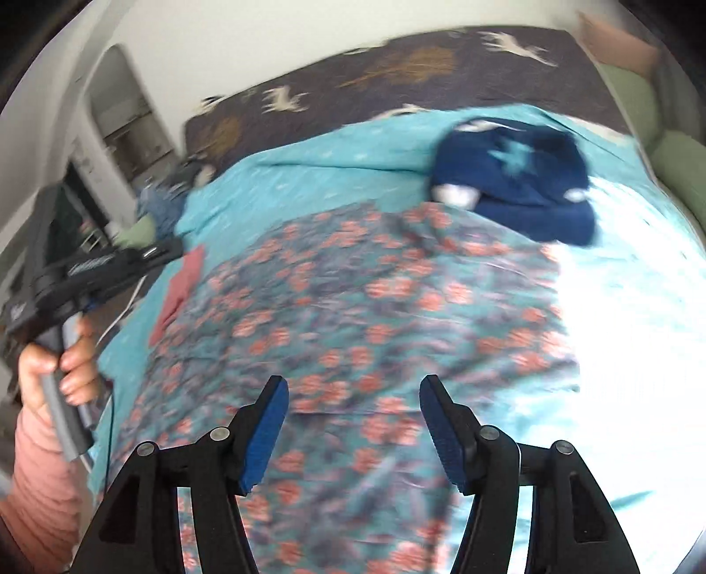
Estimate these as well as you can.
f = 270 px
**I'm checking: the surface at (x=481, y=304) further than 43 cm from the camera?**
No

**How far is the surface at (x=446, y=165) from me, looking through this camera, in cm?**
Around 25.5 cm

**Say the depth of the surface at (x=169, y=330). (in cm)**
Around 38.7 cm

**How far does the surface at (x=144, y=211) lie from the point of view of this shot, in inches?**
Around 39.8 in

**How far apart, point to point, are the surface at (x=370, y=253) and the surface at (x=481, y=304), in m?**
Around 0.152 m

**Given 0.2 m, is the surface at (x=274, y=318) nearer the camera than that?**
No

